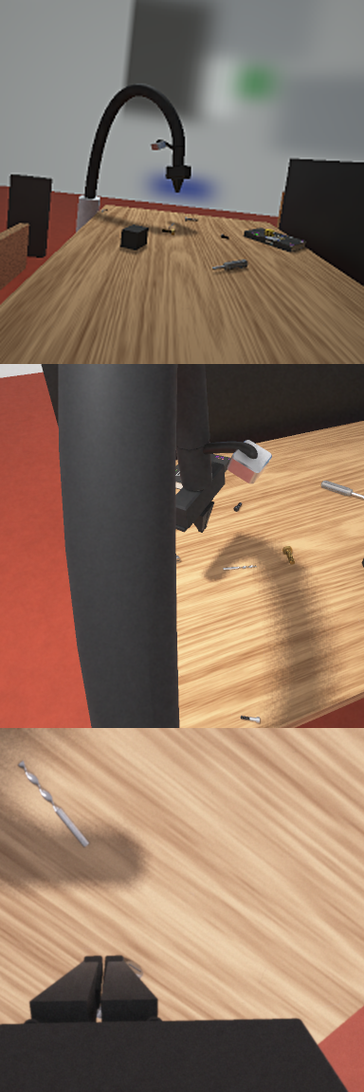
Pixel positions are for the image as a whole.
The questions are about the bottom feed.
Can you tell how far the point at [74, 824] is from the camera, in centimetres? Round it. Its depth is about 26 cm.
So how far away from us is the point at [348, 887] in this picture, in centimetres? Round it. Approximately 28 cm.
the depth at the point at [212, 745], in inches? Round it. About 10 in.
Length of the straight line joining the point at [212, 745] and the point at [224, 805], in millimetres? They're about 35 mm apart.
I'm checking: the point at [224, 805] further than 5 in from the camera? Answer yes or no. yes
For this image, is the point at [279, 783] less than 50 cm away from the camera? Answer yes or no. yes
